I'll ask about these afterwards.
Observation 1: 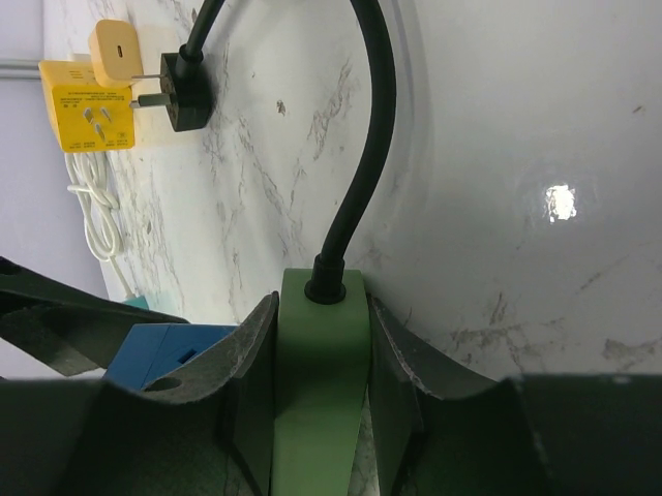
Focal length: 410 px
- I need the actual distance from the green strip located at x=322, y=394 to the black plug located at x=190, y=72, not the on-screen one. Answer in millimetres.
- Around 177 millimetres.
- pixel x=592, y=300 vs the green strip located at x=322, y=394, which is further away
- The green strip located at x=322, y=394.
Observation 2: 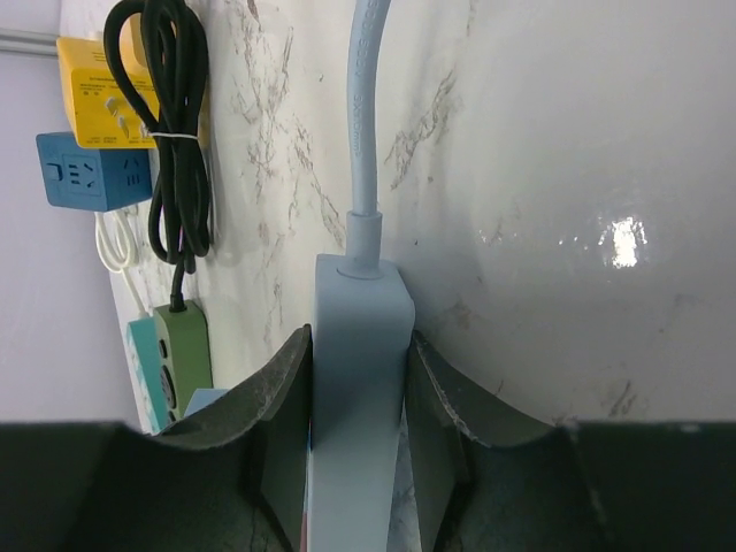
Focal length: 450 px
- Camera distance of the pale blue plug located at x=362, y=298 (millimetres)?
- Around 121 millimetres.
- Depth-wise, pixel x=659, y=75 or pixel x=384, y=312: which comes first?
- Pixel x=659, y=75.
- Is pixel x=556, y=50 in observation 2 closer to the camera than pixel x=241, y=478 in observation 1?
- Nope.
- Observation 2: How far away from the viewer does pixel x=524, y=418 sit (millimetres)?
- Around 77 millimetres.
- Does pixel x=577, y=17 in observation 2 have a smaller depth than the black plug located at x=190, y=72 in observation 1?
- Yep.
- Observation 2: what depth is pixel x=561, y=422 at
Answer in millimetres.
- Around 114 millimetres.
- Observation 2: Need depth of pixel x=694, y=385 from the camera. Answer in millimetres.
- Around 89 millimetres.
